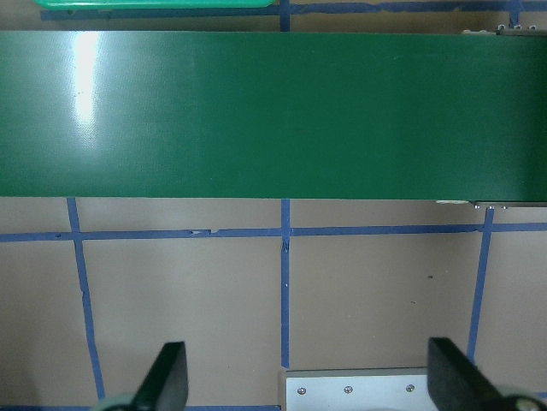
Pick the nearer of the spot at column 374, row 114 and the spot at column 318, row 254.
The spot at column 374, row 114.

The spot at column 200, row 50 is how far from the camera?
About 347 mm.

How much distance lies between the spot at column 517, row 327 and the spot at column 49, row 369, point to point?
About 606 mm.

Tell me the distance from the viewpoint to the spot at column 55, row 353.
About 505 mm.

For this image, determine the depth of the spot at column 49, row 369.
About 512 mm.

the depth at the spot at column 517, row 327?
About 501 mm.

